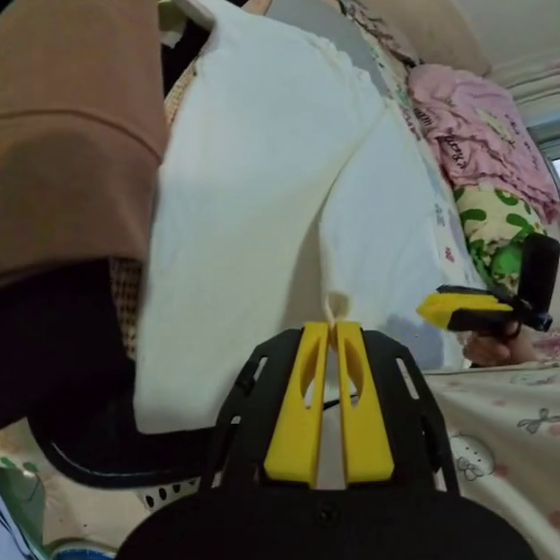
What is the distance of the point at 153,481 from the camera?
0.165 metres

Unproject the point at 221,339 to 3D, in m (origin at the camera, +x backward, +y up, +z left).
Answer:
(-0.250, -0.058, 0.061)

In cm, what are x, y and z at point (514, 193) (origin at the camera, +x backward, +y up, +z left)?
(-93.0, 53.1, -120.5)

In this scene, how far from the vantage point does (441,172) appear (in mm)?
1014

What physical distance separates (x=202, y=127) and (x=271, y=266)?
0.208 metres

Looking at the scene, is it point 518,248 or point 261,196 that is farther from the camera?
point 518,248

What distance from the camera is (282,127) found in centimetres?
37.9

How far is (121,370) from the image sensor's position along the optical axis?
17.5 cm

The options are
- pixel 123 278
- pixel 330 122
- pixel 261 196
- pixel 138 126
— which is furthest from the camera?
pixel 330 122

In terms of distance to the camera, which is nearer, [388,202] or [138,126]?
[138,126]

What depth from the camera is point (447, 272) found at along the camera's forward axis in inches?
27.67

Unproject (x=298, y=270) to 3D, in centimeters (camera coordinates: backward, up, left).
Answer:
(-32.6, 1.3, -2.3)

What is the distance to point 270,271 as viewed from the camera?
30.1 cm

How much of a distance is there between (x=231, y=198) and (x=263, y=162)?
83 millimetres

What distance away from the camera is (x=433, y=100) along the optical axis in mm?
1050

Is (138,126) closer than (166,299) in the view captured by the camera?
Yes

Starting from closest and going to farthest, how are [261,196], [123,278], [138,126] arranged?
[138,126]
[123,278]
[261,196]

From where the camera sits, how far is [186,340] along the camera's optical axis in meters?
0.232

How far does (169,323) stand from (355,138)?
532 mm

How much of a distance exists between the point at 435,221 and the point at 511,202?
0.680 meters

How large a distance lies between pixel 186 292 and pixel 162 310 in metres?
0.030

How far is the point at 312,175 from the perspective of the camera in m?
0.391

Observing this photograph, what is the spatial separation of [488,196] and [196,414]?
1.418 meters
